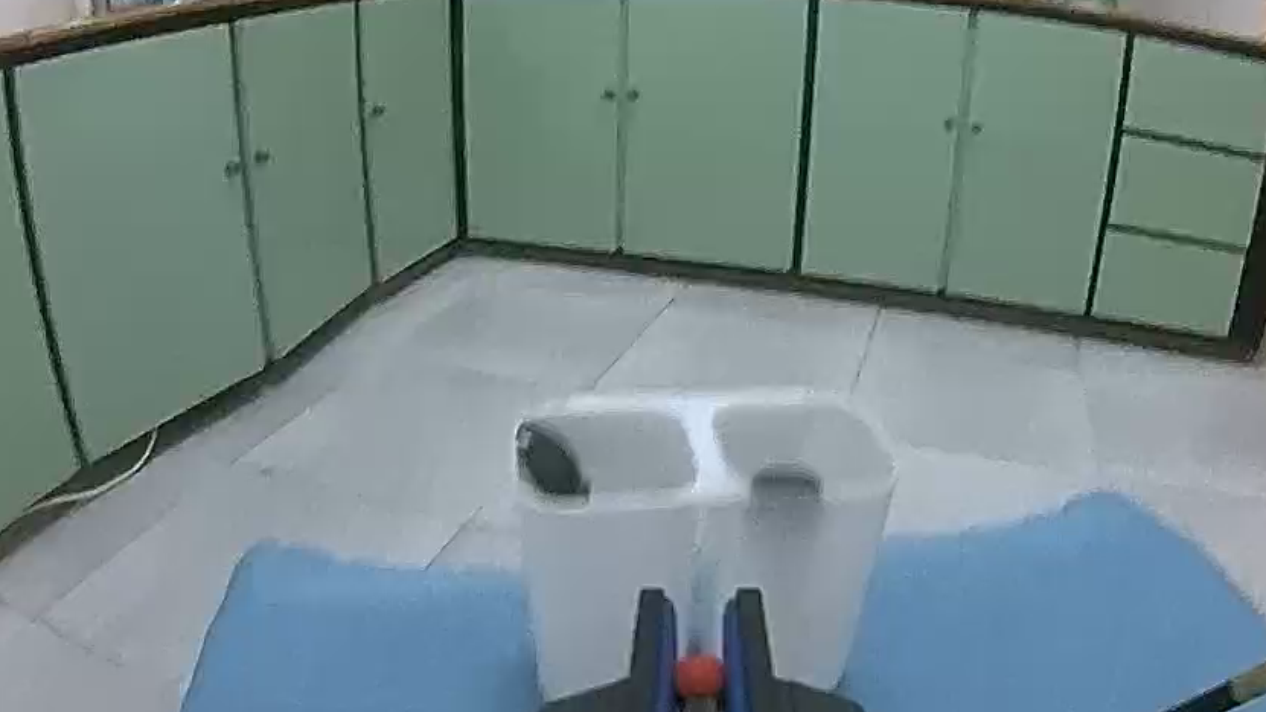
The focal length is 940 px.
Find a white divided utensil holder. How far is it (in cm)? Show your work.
Pixel: (712, 491)
Edges: (523, 548), (881, 534)
Size in pixels = √((881 - 523)² + (548 - 534)²) = 358 px
Actual size ≈ 13.4 cm
Depth = focal length × actual size / size in pixels = 940 × 13.4 / 358 = 35.2 cm
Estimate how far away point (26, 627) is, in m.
1.041
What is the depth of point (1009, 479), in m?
1.522
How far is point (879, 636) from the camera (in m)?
0.436
